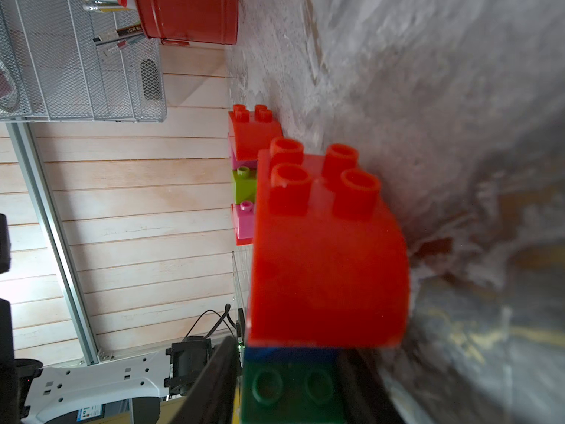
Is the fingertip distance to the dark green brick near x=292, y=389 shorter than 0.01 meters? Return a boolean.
false
